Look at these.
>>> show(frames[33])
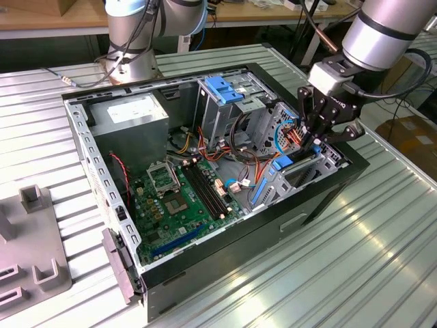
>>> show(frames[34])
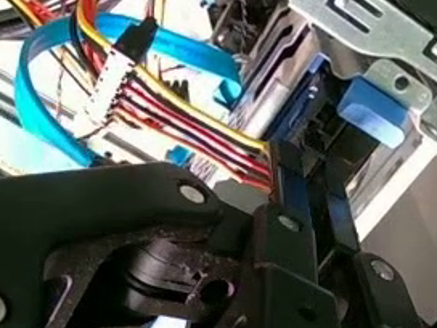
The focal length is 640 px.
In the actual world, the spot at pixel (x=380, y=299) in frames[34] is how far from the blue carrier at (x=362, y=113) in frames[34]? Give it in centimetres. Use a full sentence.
The direct distance between the spot at pixel (x=380, y=299) in frames[34] and the blue carrier at (x=362, y=113) in frames[34] works out to 5.4 cm.

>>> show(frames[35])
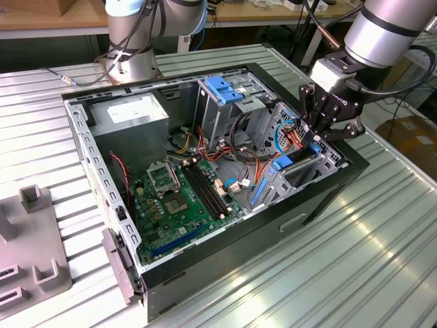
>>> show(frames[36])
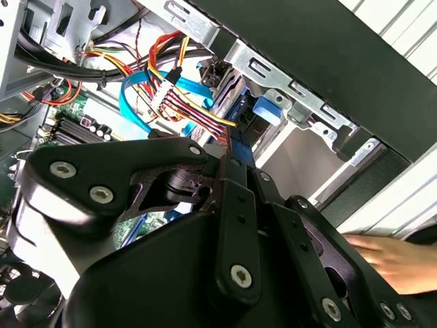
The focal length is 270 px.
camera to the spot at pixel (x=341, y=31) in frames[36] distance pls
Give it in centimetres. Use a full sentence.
Seen from the camera, the spot at pixel (x=341, y=31) in frames[36] lies at a depth of 12.4 cm.

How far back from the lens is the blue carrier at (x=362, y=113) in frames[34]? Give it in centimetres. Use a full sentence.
The photo places the blue carrier at (x=362, y=113) in frames[34] at a depth of 15.2 cm.

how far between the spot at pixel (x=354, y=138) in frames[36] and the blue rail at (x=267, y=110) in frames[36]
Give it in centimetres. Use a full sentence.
The spot at pixel (x=354, y=138) in frames[36] and the blue rail at (x=267, y=110) in frames[36] sit about 5.3 cm from each other.

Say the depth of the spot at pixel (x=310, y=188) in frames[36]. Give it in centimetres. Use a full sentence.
Looking through the camera, the spot at pixel (x=310, y=188) in frames[36] is about 19.6 cm away.

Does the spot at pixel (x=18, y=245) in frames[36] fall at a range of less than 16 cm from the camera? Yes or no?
yes

